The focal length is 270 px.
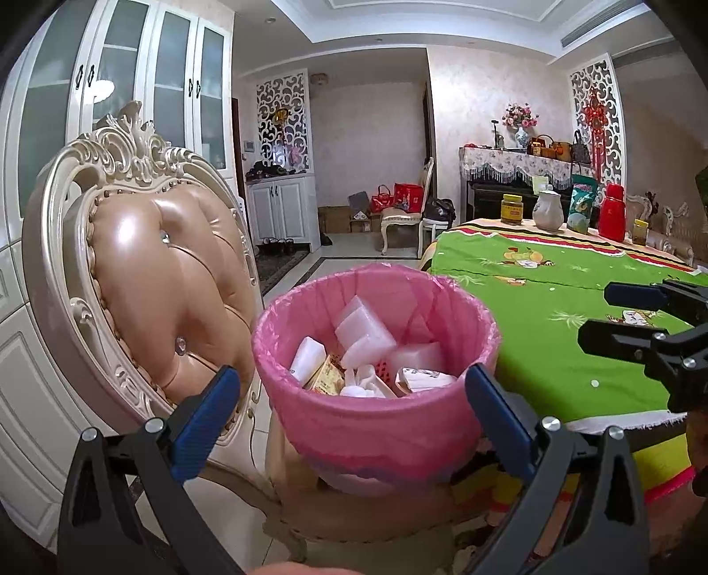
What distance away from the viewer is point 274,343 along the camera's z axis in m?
0.27

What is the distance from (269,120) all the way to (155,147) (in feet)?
11.21

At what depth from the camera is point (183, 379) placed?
247 mm

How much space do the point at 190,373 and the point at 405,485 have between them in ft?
0.82

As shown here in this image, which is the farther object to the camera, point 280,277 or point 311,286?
point 280,277

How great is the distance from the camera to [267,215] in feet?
10.61

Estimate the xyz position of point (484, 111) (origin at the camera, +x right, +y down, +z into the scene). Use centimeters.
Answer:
(141.5, -193.0, 221.7)

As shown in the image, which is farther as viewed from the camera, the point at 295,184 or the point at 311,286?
the point at 295,184

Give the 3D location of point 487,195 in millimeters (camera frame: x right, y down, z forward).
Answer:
(1223, -873, 2167)

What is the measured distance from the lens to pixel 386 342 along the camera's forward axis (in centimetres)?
31.9

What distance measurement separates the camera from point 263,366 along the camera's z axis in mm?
205

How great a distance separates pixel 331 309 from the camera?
371 millimetres

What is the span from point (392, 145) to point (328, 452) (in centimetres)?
412.0

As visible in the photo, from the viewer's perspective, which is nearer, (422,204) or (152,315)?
(152,315)

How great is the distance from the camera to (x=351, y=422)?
0.545ft

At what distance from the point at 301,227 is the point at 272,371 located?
3221 mm

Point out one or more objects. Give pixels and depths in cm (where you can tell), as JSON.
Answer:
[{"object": "white jug", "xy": [548, 213], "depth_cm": 76.3}, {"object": "red flask", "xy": [612, 217]}, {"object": "jar", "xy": [512, 208], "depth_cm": 85.0}, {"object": "pink-lined trash bin", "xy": [376, 424], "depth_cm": 16.3}, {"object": "green cloth", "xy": [552, 301], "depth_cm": 33.5}, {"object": "ornate chair", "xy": [146, 274], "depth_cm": 21.7}]

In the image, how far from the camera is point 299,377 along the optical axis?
0.29 metres
